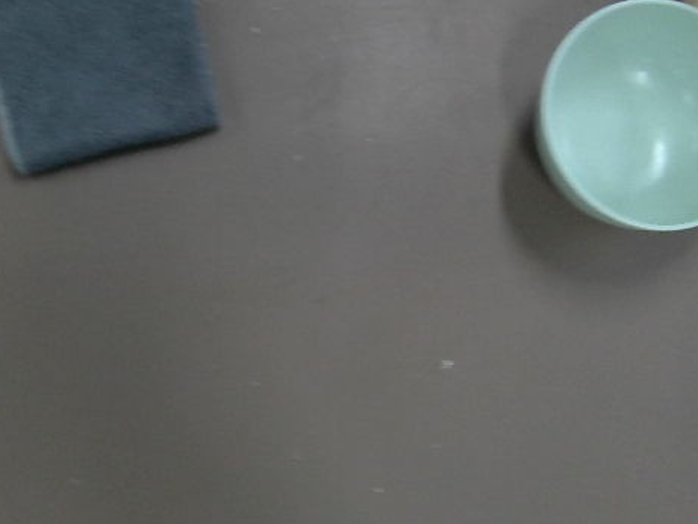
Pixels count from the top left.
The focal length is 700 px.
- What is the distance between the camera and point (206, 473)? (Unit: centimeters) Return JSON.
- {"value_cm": 40.1}
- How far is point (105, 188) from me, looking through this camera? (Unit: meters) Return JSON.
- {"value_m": 0.421}
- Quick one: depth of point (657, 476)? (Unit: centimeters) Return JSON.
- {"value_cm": 41.8}
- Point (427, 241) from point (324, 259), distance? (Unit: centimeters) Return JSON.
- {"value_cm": 6.4}
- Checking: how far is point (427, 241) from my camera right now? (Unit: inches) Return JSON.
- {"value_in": 16.9}
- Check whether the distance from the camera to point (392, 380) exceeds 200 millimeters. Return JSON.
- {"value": true}
